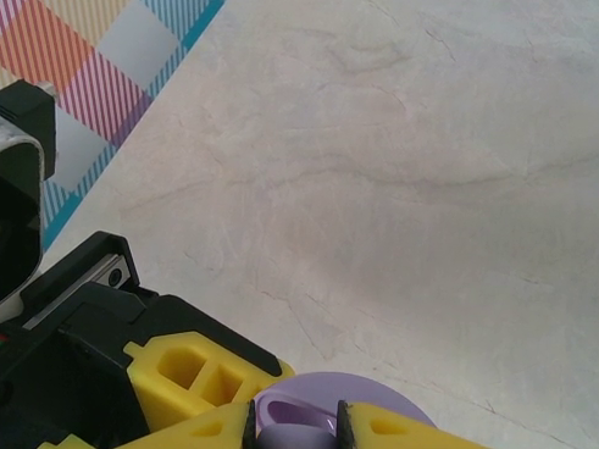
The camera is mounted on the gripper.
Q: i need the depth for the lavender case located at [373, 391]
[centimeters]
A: Around 10.7cm.
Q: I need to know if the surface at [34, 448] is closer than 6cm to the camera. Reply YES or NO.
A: NO.
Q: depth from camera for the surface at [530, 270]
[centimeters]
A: 29.2cm.
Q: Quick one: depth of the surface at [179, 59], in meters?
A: It's about 0.698m away.
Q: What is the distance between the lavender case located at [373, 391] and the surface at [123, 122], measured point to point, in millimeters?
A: roughly 652mm
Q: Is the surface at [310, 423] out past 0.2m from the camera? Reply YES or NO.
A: NO.
